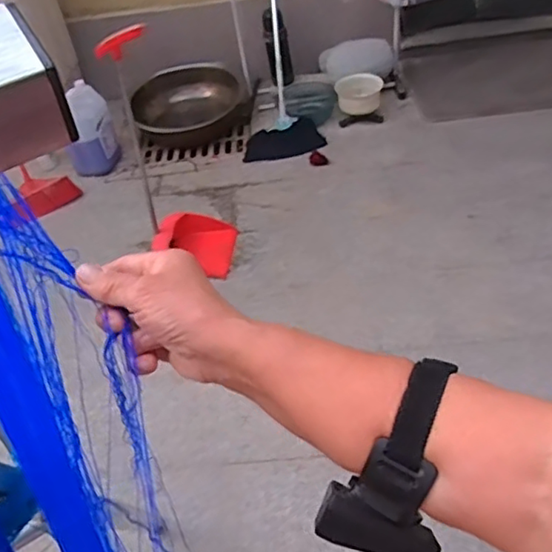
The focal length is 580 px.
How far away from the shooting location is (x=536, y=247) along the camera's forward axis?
2.212 metres

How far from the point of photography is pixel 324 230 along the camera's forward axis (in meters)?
2.279

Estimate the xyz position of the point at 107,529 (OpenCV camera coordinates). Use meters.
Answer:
(-0.101, 0.152, 0.346)

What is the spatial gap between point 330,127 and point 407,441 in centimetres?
268.5

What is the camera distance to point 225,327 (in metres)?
0.354

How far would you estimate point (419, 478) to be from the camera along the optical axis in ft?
1.014

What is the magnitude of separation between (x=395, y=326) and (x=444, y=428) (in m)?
1.611

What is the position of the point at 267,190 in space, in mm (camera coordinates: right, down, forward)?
(-39, -378, 2564)

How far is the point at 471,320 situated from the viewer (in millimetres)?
1893

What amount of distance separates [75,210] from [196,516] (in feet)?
5.316

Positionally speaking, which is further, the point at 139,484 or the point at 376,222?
the point at 376,222

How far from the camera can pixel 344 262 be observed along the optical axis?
210.4cm

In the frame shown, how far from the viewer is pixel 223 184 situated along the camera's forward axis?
2.628 meters

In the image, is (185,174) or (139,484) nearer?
(139,484)

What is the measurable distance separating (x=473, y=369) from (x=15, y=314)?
5.405ft

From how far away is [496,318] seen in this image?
1.899m

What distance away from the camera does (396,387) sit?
32.2 centimetres

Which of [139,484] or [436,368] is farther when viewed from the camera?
[139,484]

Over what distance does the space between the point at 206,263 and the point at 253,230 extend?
0.341 m

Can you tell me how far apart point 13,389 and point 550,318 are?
73.65 inches

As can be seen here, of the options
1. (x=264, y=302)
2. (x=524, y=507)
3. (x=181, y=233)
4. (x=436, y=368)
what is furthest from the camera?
(x=181, y=233)

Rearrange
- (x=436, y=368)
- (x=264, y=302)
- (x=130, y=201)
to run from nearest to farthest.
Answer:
(x=436, y=368) < (x=264, y=302) < (x=130, y=201)

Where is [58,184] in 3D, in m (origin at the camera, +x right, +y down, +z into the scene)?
(-0.967, -0.406, 2.571)
